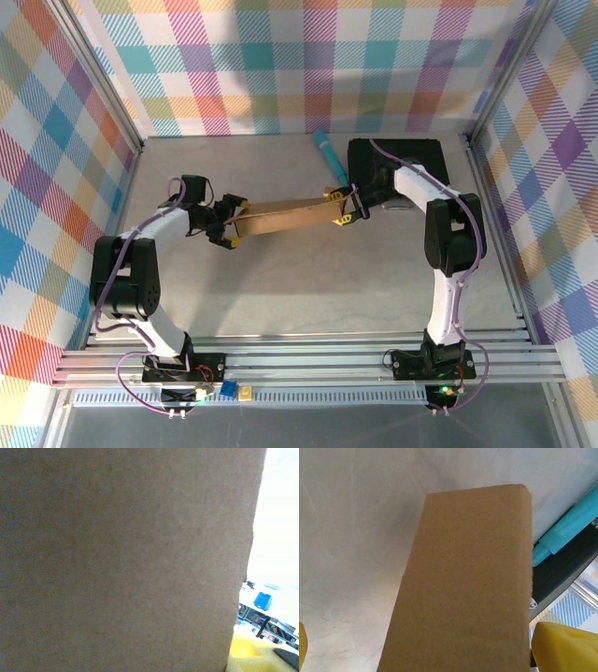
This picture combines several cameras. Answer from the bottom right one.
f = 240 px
Gripper needs to face the box near (469, 592). What's the shift across and up/down? Use a full sentence.
=> The gripper is lined up with the box near (469, 592) once it moves 18 millimetres to the right and 20 millimetres up.
